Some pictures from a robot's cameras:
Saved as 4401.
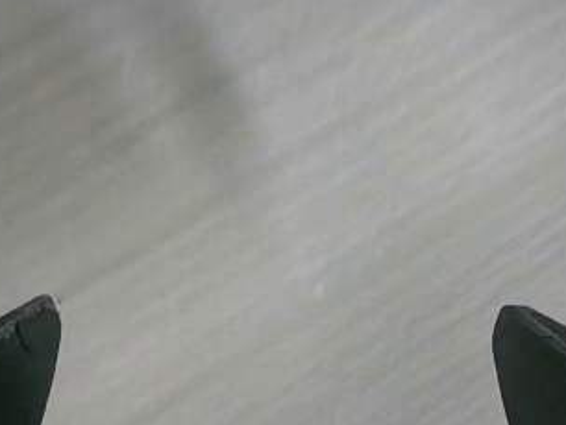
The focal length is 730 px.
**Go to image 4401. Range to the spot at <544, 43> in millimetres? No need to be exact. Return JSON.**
{"value_mm": 311}

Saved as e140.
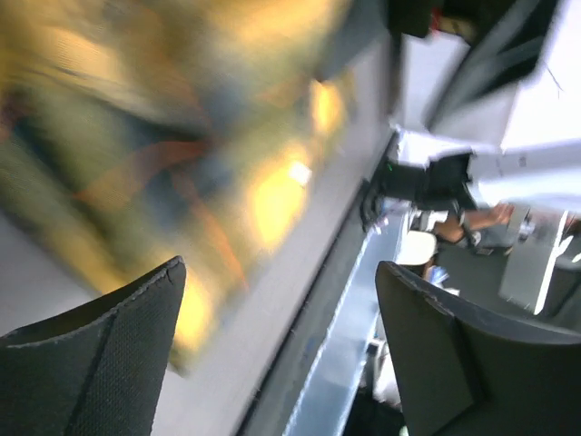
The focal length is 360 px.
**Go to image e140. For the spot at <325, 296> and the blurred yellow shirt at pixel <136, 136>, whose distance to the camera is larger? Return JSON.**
{"value": "spot at <325, 296>"}

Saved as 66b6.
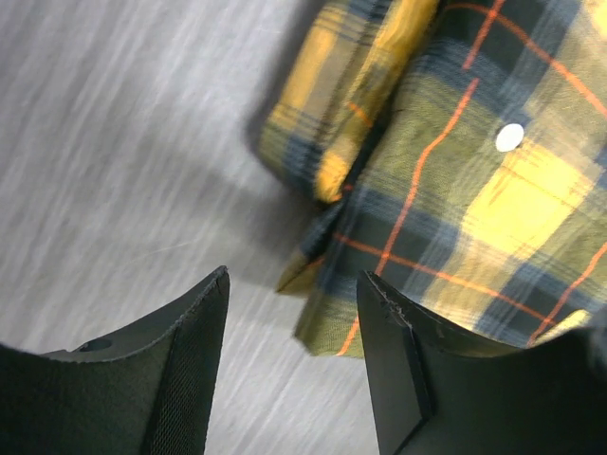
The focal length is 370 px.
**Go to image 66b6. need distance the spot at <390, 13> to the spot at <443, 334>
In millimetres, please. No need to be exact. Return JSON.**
{"value_mm": 128}

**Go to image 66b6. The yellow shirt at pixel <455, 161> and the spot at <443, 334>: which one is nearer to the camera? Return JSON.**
{"value": "spot at <443, 334>"}

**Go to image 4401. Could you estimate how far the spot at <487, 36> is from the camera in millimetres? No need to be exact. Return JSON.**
{"value_mm": 304}

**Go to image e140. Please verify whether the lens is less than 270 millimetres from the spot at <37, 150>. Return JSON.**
{"value": true}

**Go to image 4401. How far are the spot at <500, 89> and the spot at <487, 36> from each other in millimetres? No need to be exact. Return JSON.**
{"value_mm": 24}

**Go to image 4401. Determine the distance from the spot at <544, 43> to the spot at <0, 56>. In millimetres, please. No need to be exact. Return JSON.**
{"value_mm": 220}

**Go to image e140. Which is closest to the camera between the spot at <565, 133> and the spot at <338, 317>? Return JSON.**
{"value": "spot at <338, 317>"}

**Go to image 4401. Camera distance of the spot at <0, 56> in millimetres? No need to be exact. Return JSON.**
{"value_mm": 264}

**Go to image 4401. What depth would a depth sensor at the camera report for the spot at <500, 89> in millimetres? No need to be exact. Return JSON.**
{"value_mm": 311}

